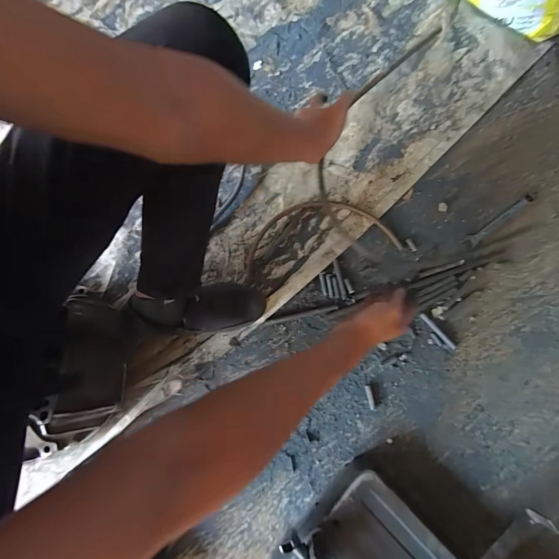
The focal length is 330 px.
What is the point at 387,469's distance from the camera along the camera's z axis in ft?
2.082

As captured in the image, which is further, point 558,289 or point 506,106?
point 506,106

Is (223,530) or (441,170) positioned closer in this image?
(223,530)

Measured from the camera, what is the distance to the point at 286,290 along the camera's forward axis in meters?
0.680

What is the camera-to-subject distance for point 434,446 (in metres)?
0.614

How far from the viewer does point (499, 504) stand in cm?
59.5

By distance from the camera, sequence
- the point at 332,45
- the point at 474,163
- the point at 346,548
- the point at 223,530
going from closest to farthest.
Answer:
1. the point at 346,548
2. the point at 223,530
3. the point at 474,163
4. the point at 332,45

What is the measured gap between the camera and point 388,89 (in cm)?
79.8

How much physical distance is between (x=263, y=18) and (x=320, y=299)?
0.755 metres

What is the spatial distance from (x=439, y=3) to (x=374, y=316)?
94.0 centimetres

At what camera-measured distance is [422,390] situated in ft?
2.122

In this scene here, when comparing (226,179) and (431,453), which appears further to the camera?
(226,179)

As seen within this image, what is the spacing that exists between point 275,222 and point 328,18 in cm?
58.3

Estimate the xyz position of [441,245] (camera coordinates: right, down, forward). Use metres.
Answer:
(0.354, -0.075, 0.712)

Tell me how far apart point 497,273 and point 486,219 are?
12.4 cm

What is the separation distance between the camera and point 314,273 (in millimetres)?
695

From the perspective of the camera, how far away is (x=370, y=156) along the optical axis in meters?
0.765

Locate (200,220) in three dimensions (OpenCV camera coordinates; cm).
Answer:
(-12.5, -9.4, 51.6)

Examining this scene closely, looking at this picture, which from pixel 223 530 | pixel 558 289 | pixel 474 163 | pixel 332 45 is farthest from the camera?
pixel 332 45

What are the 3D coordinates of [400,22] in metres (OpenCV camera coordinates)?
(0.314, -0.665, 0.845)

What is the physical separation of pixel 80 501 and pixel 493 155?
933 mm

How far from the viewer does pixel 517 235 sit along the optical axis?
2.323ft

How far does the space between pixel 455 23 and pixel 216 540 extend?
1281 millimetres
